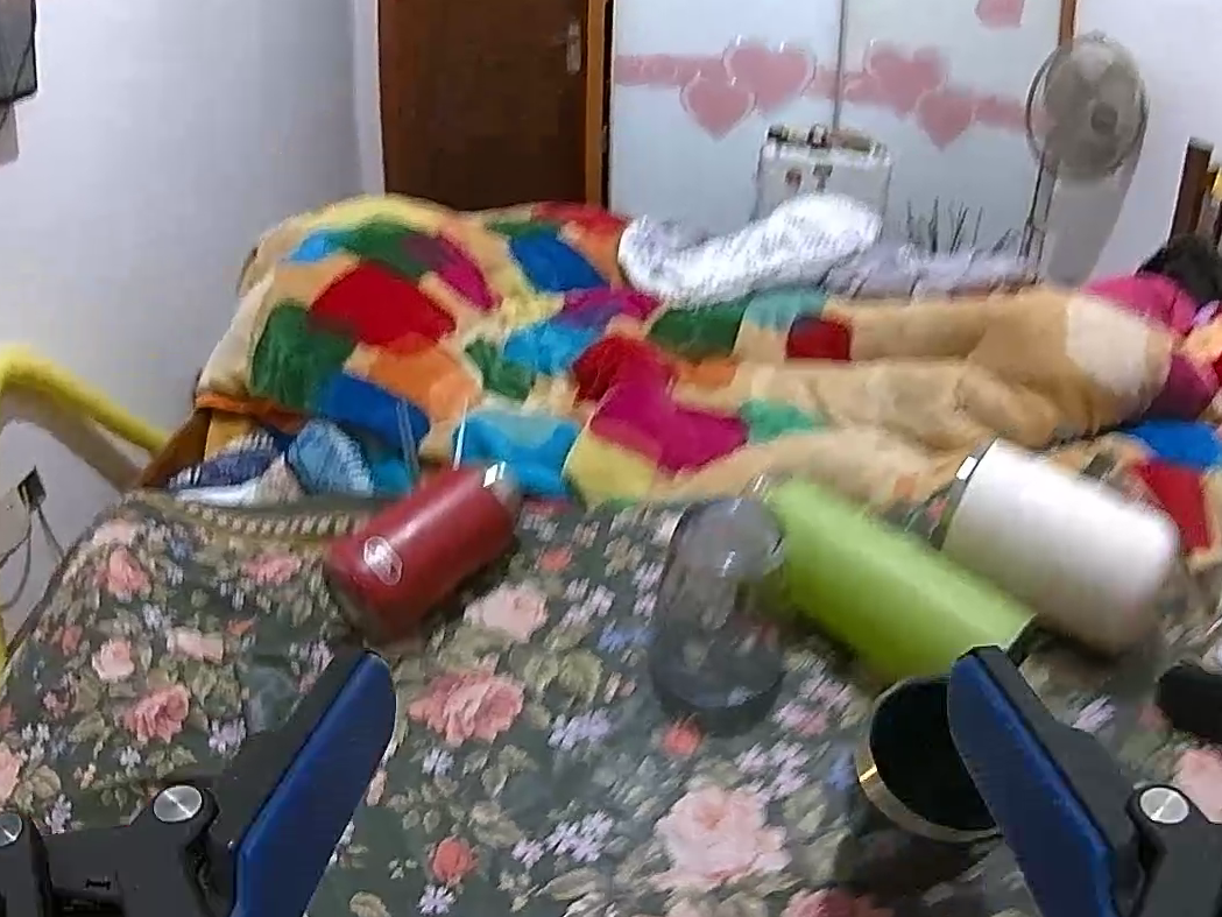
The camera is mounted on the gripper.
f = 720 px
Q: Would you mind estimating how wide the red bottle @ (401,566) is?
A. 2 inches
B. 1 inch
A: A.
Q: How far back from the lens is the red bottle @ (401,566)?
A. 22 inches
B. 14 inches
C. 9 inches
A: B.
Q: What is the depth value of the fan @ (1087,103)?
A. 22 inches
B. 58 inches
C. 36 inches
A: B.
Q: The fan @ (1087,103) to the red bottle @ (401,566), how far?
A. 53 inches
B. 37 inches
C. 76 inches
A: C.
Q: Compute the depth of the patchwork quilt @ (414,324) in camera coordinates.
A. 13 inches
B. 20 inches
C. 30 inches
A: C.
